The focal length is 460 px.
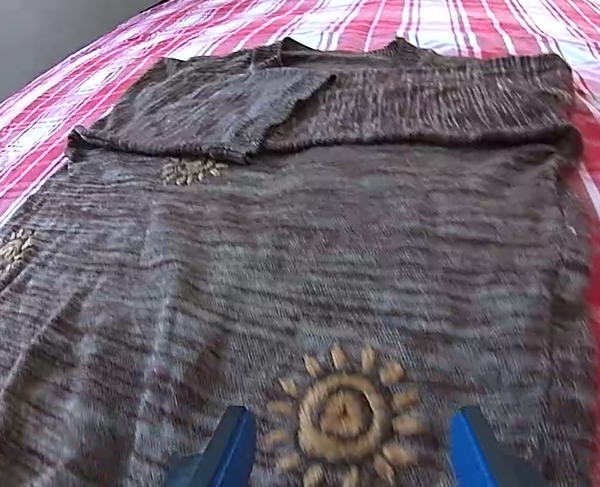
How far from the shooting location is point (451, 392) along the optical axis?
0.145 m

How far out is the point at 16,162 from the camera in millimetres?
452

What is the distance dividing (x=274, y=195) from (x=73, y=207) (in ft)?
0.531

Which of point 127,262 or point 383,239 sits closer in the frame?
point 383,239

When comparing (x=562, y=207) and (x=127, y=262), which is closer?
(x=562, y=207)

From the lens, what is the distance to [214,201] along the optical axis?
0.277 metres

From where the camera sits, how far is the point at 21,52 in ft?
4.888

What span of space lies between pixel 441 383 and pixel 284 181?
0.167 metres

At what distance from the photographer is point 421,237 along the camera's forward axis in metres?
0.202

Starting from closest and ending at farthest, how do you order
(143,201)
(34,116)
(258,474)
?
1. (258,474)
2. (143,201)
3. (34,116)

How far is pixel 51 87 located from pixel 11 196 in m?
0.410

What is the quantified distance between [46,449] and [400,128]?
0.881ft

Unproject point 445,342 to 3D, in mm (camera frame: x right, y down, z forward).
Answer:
(53, 36, 159)

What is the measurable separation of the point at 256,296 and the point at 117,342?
0.069 meters

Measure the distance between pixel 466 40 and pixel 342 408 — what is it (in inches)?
17.56

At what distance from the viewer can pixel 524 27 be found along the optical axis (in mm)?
506

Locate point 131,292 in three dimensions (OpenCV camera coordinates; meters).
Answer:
(-0.088, 0.024, 0.227)

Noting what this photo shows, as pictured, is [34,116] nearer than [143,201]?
No

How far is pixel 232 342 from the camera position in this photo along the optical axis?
0.186 metres

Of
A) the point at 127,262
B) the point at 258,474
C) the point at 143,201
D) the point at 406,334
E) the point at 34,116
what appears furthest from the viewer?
the point at 34,116

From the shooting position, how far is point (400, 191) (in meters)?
0.234

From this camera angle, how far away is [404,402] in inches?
5.77

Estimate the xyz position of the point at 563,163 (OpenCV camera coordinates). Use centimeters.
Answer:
(14.3, -4.8, 22.1)
